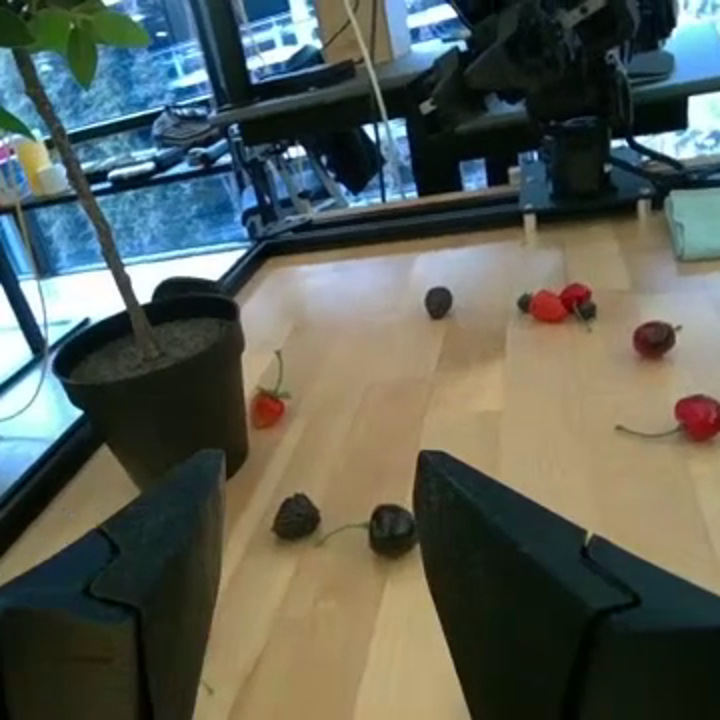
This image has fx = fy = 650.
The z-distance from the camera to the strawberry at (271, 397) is 46.1cm.
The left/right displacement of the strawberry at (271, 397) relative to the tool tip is 0.8cm left.
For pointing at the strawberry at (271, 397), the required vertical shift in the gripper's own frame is down.
